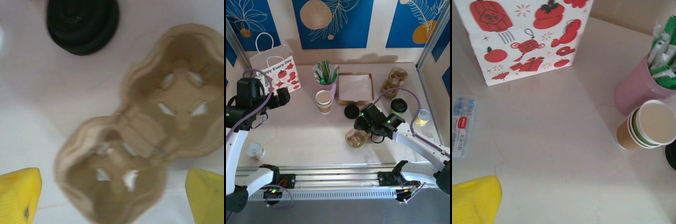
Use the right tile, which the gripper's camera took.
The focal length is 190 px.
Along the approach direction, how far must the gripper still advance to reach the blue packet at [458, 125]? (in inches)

9.3 inches

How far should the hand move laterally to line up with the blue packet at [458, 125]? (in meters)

left 0.254 meters

